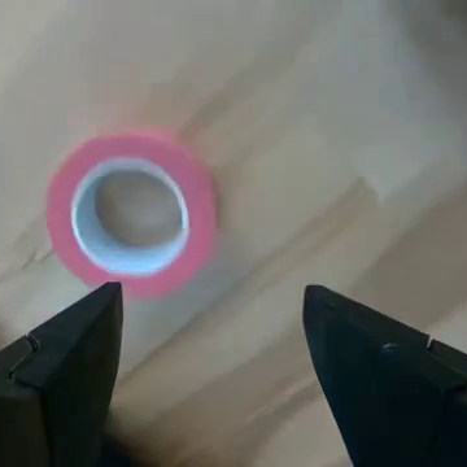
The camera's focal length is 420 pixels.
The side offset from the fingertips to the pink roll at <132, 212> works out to 2.8 centimeters to the left.
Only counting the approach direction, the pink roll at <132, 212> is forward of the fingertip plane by 7.3 centimeters.
